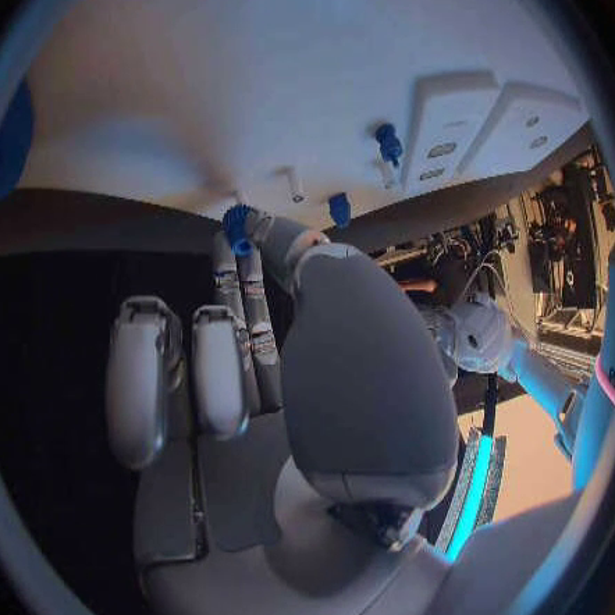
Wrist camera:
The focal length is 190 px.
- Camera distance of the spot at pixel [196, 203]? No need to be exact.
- 113 millimetres
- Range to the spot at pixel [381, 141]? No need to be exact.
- 93 millimetres
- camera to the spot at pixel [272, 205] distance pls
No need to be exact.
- 154 millimetres
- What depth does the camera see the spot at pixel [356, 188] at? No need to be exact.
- 161 millimetres
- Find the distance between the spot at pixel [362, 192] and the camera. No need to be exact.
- 172 millimetres
